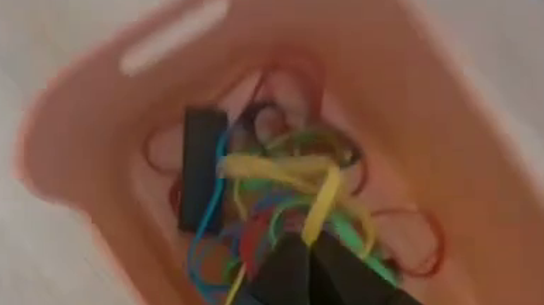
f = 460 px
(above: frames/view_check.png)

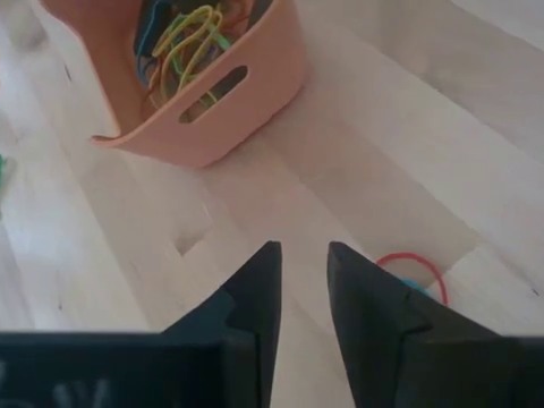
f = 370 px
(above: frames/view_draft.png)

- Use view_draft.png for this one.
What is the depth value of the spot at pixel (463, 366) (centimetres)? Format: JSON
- {"result_cm": 4.5}
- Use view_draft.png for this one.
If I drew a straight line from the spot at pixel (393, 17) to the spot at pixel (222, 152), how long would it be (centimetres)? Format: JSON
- {"result_cm": 14.2}
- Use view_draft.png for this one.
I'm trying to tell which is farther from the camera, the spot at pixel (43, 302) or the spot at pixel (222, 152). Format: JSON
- {"result": "spot at pixel (43, 302)"}
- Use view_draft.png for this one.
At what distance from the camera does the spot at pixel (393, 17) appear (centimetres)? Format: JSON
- {"result_cm": 23.7}
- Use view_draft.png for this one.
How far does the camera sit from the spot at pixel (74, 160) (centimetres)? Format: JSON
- {"result_cm": 33.2}
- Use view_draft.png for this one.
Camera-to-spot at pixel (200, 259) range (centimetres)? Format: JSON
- {"result_cm": 24.5}
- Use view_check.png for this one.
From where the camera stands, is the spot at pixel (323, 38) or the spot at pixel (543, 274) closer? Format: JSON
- {"result": "spot at pixel (543, 274)"}
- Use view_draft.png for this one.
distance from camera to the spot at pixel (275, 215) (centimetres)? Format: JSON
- {"result_cm": 23.2}
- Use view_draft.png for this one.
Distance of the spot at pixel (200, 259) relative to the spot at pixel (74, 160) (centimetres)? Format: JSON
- {"result_cm": 17.6}
